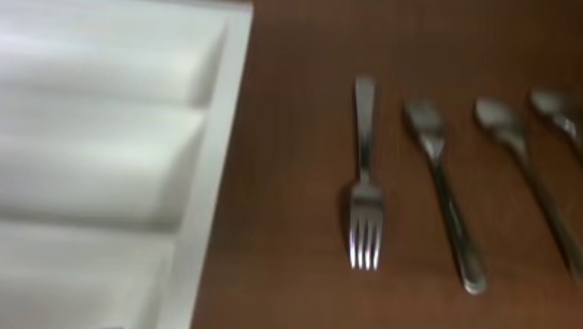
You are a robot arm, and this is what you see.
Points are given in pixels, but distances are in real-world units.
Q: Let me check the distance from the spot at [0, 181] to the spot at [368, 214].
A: 27.4 centimetres
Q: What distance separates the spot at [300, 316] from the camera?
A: 32.4 centimetres
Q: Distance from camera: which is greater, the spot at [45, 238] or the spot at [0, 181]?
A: the spot at [0, 181]
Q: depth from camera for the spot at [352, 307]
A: 32.9 centimetres
